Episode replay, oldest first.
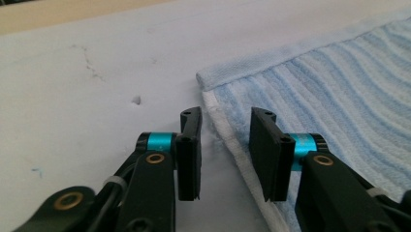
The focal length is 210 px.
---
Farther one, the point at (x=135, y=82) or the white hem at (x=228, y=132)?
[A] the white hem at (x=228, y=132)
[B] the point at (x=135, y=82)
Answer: B
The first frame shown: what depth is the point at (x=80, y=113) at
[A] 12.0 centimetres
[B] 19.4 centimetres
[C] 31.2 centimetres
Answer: A
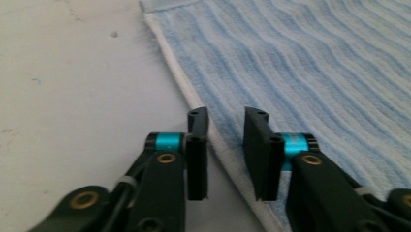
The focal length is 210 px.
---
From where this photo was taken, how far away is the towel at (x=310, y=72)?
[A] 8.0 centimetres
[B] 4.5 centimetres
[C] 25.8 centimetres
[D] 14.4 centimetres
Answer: D
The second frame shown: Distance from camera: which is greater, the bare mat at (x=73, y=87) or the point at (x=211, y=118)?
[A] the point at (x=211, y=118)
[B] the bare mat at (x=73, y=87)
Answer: B
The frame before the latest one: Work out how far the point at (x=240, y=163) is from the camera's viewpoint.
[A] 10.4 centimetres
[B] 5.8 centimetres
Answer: A
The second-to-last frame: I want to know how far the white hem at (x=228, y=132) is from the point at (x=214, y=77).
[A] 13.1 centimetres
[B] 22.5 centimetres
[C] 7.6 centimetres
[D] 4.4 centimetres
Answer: D
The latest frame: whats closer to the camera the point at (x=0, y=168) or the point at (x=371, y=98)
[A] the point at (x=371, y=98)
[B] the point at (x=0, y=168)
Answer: B
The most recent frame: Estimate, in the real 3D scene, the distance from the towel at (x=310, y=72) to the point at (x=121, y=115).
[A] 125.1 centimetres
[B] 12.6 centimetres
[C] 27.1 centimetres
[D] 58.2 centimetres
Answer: B
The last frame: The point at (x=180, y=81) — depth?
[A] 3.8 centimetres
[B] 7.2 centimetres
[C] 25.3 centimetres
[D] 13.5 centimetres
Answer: D
